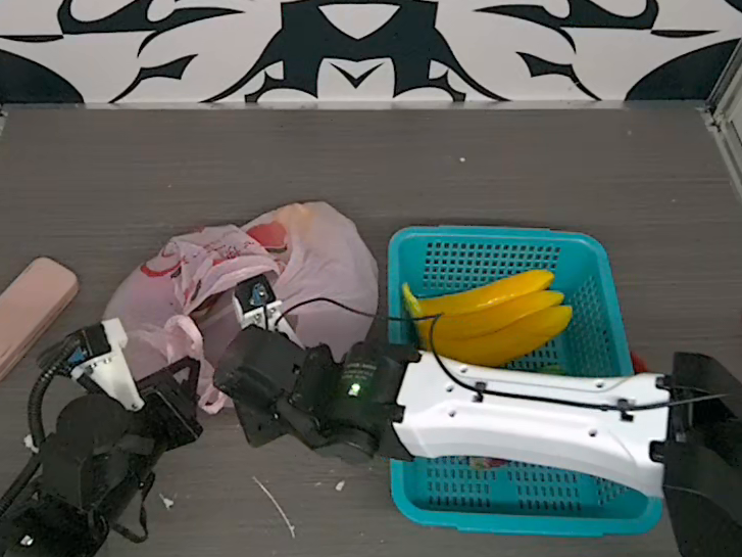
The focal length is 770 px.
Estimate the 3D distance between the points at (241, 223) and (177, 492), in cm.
32.8
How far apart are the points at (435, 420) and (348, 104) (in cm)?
80.1
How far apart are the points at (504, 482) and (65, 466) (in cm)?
49.3
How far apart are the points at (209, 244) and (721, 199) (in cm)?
75.2
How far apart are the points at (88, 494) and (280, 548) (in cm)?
28.8
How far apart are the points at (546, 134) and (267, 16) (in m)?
0.47
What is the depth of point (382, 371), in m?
0.58
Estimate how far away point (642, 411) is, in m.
0.48
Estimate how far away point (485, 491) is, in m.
0.85
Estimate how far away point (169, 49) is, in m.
1.20
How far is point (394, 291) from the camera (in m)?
0.91
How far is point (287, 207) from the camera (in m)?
1.03
